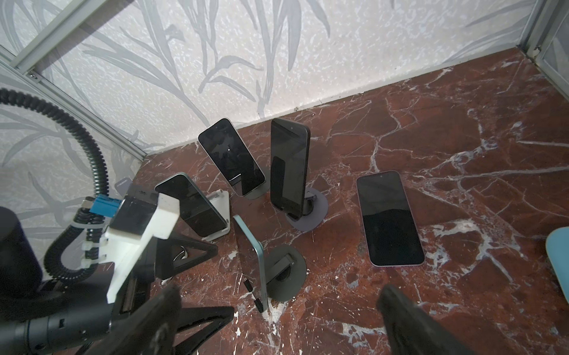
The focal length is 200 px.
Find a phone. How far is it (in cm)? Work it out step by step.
Position in the image: (392, 235)
Opposite edges: (378, 173), (399, 265)
Size in the image = √((399 - 378)² + (265 - 173)²) = 94 px
True size ≈ 14.3 cm
Depth = focal length × true size / size in the image = 200 × 14.3 / 94 = 30.4 cm
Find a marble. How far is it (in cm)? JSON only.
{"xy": [467, 127], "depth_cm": 34.4}
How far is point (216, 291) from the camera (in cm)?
38.4
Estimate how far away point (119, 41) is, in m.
0.512
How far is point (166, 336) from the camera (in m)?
0.084
